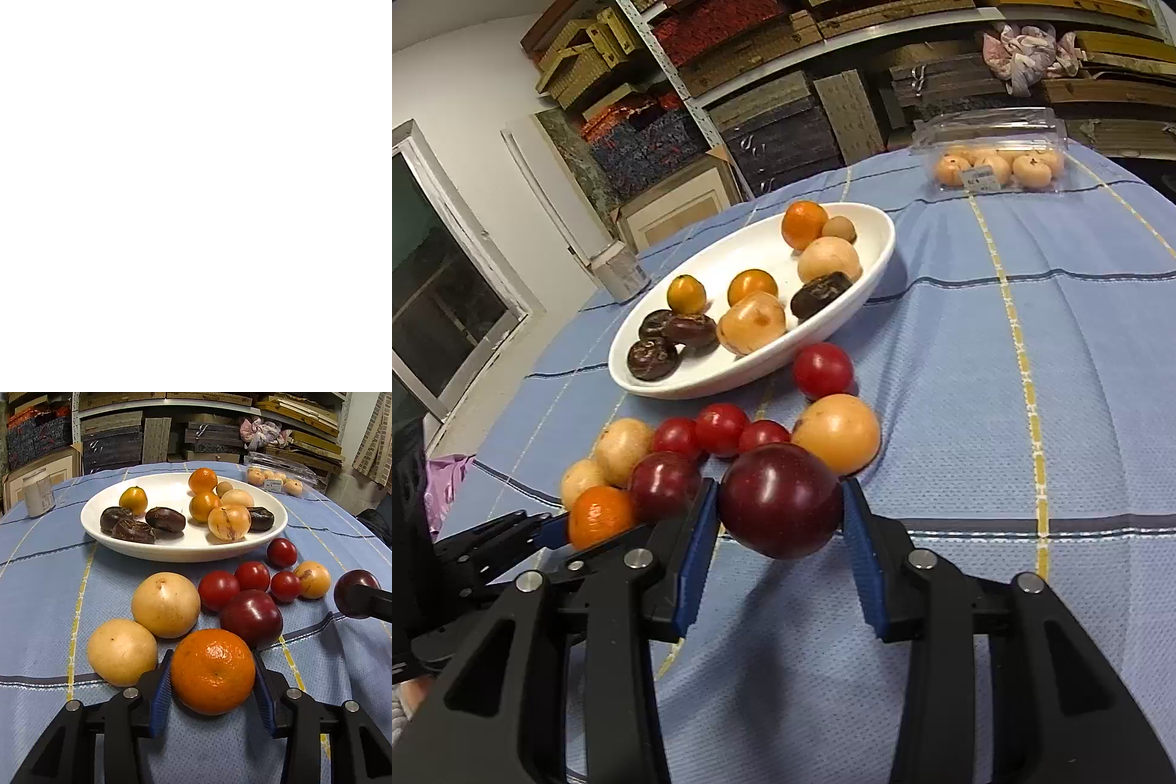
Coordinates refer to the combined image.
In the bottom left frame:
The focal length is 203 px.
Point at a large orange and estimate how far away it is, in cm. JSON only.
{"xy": [212, 671], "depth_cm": 8.8}
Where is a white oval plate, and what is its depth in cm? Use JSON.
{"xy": [135, 552], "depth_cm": 15.3}
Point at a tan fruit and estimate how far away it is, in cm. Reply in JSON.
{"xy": [313, 579], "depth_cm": 16.4}
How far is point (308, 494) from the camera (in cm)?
42.9
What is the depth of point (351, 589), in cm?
11.4
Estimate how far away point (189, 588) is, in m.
0.128
